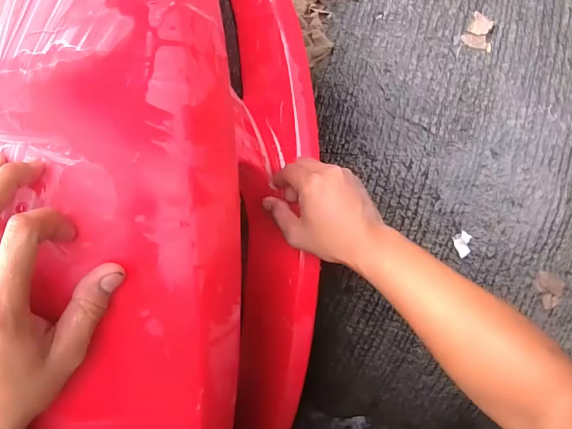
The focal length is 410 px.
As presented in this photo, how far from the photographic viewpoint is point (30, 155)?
21.9 cm

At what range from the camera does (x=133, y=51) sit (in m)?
0.24

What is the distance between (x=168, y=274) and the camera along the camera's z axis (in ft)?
0.82

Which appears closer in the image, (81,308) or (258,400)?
(81,308)

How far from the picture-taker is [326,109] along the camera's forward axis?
0.70 meters

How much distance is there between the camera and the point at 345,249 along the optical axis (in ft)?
1.27

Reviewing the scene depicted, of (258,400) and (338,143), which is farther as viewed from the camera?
(338,143)

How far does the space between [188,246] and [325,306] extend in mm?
488

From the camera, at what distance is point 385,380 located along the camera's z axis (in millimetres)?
660

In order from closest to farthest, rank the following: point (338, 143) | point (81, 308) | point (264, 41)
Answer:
point (81, 308)
point (264, 41)
point (338, 143)

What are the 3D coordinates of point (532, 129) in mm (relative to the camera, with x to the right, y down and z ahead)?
(394, -137, 550)

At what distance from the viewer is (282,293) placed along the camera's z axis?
0.48 meters

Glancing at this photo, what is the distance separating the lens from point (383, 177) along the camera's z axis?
65.6 cm

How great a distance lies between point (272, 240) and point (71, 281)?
284 mm

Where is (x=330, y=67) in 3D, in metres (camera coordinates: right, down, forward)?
(0.082, -0.261, 0.691)

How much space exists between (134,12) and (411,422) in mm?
726

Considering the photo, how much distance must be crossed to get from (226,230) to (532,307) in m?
0.53

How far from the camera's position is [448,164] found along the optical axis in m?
0.61

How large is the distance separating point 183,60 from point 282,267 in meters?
0.29

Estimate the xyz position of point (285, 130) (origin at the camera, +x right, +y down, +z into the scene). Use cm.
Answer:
(0.0, -10.0, 47.9)

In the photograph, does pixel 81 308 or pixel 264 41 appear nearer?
pixel 81 308

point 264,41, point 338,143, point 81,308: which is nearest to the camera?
point 81,308

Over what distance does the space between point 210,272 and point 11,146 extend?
16.1 centimetres
